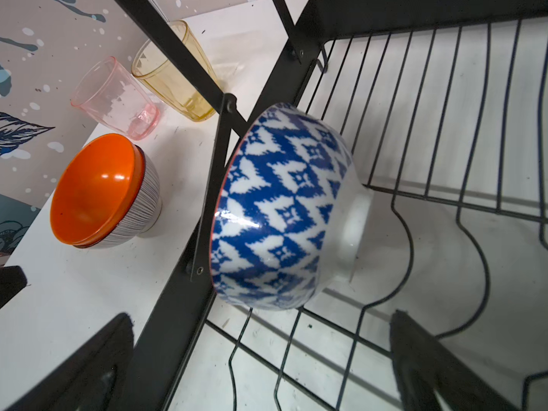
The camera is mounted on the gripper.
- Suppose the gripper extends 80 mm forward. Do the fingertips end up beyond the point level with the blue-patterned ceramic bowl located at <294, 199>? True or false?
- True
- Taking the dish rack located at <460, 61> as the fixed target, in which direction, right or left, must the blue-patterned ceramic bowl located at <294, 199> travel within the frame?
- Right
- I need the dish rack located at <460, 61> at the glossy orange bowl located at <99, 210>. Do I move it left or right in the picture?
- Left
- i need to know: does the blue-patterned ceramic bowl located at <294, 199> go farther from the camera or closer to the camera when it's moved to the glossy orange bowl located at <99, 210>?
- Farther
